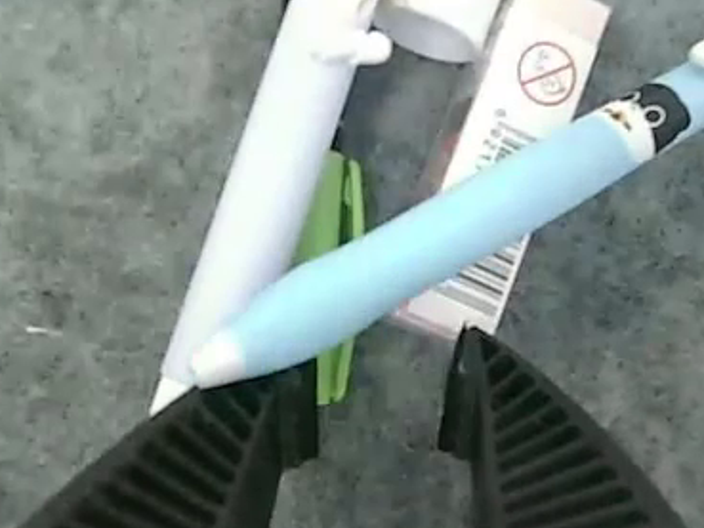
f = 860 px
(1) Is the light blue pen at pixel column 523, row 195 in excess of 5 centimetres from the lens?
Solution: yes
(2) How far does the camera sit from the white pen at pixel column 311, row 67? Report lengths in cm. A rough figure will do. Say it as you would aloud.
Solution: twelve centimetres
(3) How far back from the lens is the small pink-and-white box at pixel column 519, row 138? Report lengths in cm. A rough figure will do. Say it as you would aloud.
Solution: thirteen centimetres
